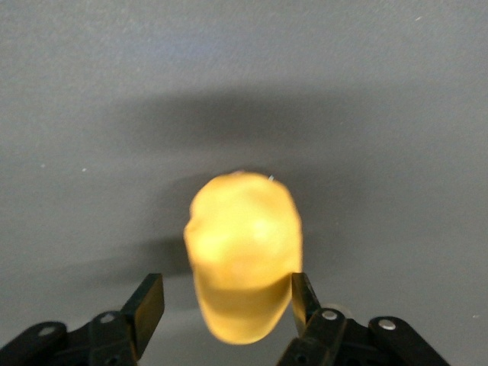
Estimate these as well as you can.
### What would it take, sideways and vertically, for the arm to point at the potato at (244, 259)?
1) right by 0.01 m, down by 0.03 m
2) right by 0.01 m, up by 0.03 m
2)

